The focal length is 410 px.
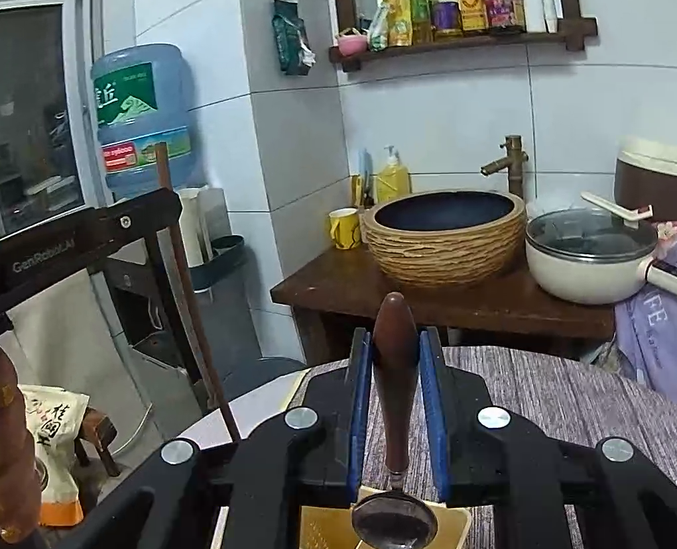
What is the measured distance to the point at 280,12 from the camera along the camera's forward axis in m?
0.90

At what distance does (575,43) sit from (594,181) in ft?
1.25

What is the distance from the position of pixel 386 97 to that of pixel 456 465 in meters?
1.22

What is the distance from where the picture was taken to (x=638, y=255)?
0.58m

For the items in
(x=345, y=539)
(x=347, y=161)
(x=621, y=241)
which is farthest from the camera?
(x=347, y=161)

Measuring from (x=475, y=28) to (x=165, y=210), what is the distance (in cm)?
98.8

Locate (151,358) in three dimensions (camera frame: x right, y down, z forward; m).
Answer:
(-0.557, 0.256, 1.105)

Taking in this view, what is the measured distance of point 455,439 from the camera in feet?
0.23

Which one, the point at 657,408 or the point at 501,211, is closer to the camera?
the point at 657,408

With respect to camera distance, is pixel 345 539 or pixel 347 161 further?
pixel 347 161

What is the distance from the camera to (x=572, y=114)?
0.89 m

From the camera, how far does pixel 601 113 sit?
843mm

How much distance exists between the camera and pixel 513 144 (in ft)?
3.04

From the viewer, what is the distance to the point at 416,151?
1162mm

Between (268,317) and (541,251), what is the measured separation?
0.78 m

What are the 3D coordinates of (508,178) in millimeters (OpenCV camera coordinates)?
(445, -249, 984)

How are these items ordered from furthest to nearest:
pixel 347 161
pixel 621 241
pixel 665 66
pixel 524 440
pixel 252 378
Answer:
pixel 347 161, pixel 252 378, pixel 665 66, pixel 621 241, pixel 524 440

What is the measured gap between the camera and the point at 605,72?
790 millimetres

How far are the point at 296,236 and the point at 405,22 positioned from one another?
659 millimetres

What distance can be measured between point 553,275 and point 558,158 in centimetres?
45.5

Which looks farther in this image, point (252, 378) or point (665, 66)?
point (252, 378)

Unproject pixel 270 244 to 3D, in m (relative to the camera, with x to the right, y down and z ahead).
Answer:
(-0.179, -0.077, 1.058)

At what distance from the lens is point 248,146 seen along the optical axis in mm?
967
